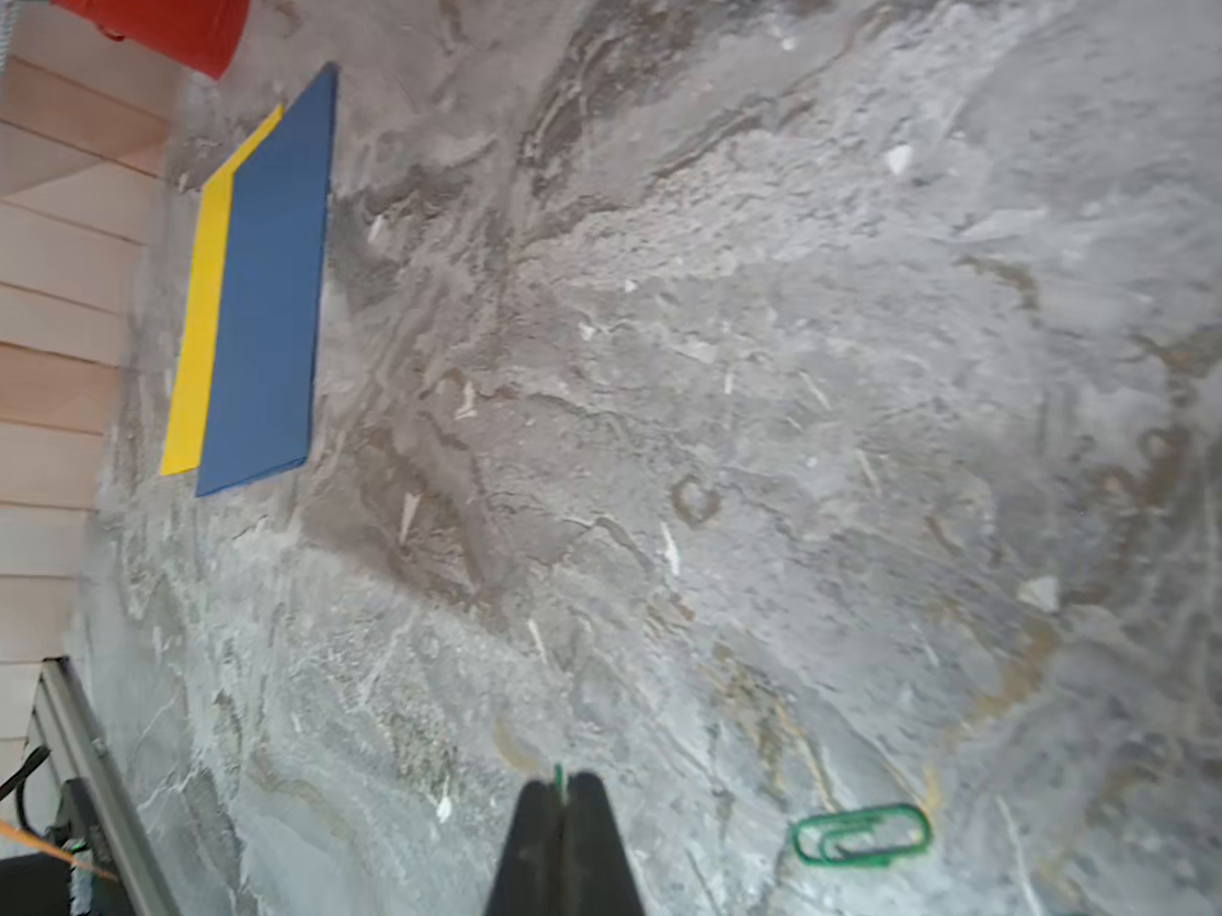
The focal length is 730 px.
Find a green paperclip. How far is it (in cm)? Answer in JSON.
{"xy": [831, 829], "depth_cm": 14.8}
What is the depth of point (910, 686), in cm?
14.1
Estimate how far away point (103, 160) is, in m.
0.692
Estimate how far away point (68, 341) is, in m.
0.691
